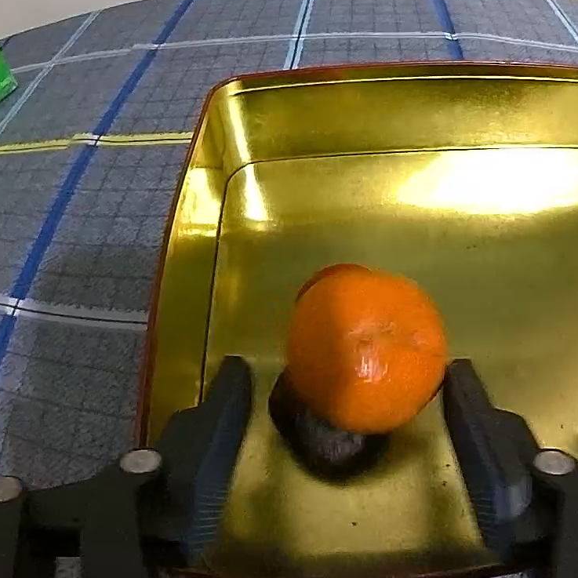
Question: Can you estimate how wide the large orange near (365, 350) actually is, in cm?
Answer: Just about 3.6 centimeters.

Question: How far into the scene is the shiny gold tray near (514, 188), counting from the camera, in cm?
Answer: The camera is 20.6 centimeters from the shiny gold tray near (514, 188).

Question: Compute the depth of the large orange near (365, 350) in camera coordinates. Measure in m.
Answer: Close to 0.096 meters.

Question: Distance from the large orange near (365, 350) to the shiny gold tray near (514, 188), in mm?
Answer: roughly 139 millimeters

